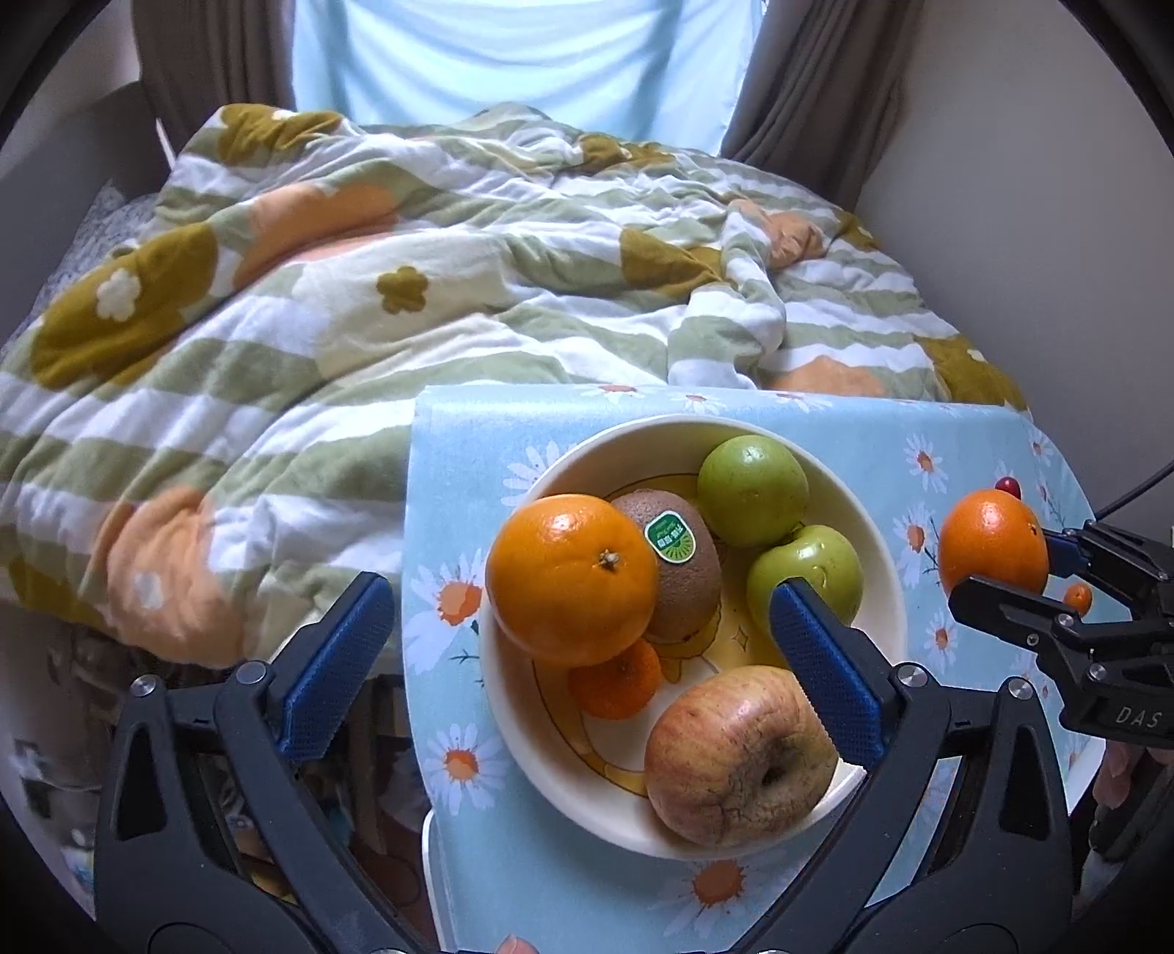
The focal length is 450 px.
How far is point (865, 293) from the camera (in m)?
0.749
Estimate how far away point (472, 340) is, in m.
0.505
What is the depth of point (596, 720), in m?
0.161
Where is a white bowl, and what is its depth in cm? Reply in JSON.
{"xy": [585, 763], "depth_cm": 14.7}
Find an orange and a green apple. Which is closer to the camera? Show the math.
Orange: at (569, 568), depth: about 12.8 cm
Green apple: at (817, 555), depth: about 16.0 cm
Depths: 12.8 < 16.0
Closer to the camera: orange
